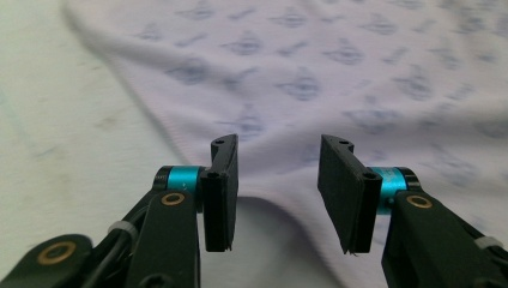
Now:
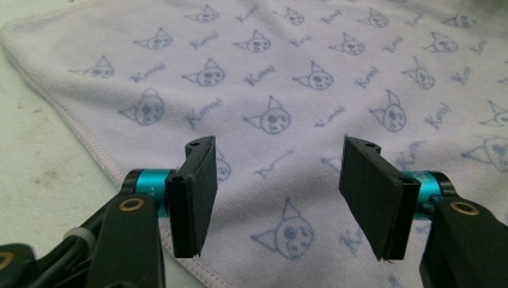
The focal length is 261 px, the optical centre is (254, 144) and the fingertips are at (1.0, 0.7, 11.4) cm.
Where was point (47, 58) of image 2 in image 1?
[102, 22]
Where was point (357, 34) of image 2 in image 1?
[388, 15]
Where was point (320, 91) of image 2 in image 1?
[348, 66]
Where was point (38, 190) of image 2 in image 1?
[99, 133]
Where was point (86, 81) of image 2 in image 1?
[137, 44]
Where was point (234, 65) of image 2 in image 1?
[269, 38]
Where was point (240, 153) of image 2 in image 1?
[272, 114]
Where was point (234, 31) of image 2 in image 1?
[270, 7]
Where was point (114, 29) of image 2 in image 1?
[160, 0]
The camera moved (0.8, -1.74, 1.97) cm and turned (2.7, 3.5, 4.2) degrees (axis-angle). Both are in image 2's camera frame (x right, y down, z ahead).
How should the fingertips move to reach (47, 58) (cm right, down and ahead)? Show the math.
In image 1: (102, 22)
Lens distortion: small
Without the rotation = (102, 22) rotated by (-2.7, -3.5, -4.2) degrees = (75, 44)
Disparity in x = 75 - 47 = 28 px
Pixels from centre = 75 - 254 = -179 px
Depth = (focal length * move right - pixels from centre * move ahead) / disparity = (261 * 0.8 - (-179) * 1.97) / 28 = (208.8 - (-352.63)) / 28 = 561.43 / 28 = 20.1 cm
Right of the camera: about -16.1 cm
Down from the camera: about -6.7 cm
Offset = (right, down, depth) - fingertips = (-16.1, -6.7, 20.1) - (1.0, 0.7, 11.4) = (-17.1, -7.4, 8.7) cm
Between the fingers? no
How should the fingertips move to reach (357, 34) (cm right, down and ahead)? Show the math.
In image 1: (388, 15)
Lens distortion: small
Without the rotation = (388, 15) rotated by (-2.7, -3.5, -4.2) degrees = (357, 25)
Disparity in y = 25 - 34 = -9 px, too small to triangulate
Depth by eye: about 22.6 cm
Right of the camera = (x - centre x) * depth / focal length = (357 - 254) * 22.6 / 261 = 8.9 cm
Down from the camera = (y - centre y) * depth / focal length = (34 - 144) * 22.6 / 261 = -9.5 cm
Offset = (right, down, depth) - fingertips = (8.9, -9.5, 22.6) - (1.0, 0.7, 11.4) = (7.9, -10.2, 11.2) cm
Between the fingers? no
